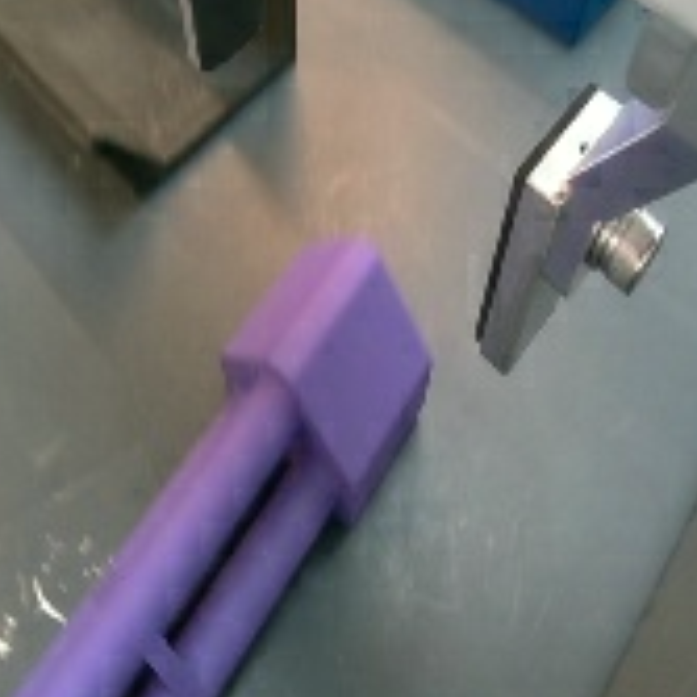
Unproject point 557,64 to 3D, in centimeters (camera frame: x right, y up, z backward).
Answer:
(9.8, 10.1, -30.4)

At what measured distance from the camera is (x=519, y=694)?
19.3cm

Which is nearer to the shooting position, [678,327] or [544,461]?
[544,461]

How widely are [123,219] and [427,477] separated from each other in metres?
0.139

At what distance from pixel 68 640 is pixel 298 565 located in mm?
68

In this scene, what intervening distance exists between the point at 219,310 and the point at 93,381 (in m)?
0.047

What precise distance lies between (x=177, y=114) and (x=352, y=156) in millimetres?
75

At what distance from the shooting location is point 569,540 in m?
0.212

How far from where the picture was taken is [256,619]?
182mm

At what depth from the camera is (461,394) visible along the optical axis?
23.1cm

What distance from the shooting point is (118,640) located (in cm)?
15.3

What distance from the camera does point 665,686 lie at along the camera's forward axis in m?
0.178

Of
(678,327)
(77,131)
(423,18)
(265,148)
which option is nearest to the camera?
(77,131)

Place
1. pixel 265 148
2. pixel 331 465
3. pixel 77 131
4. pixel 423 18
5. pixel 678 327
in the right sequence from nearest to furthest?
pixel 331 465 → pixel 77 131 → pixel 678 327 → pixel 265 148 → pixel 423 18

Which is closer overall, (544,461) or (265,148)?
(544,461)

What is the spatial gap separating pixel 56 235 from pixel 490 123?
0.186m

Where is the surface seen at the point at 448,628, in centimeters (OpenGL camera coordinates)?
(3.0, -6.2, -19.9)

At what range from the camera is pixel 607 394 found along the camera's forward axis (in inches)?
9.24

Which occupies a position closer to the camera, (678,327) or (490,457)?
(490,457)

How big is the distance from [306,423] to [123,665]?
6.3 centimetres

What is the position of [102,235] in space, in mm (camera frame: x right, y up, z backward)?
(-96, 33, -248)

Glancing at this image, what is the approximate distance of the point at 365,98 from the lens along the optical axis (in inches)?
11.33

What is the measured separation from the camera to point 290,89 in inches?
11.29
